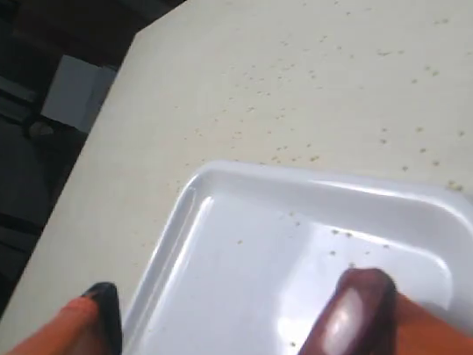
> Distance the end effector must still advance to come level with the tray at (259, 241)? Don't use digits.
Eight centimetres
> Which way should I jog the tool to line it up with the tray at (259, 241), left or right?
Right
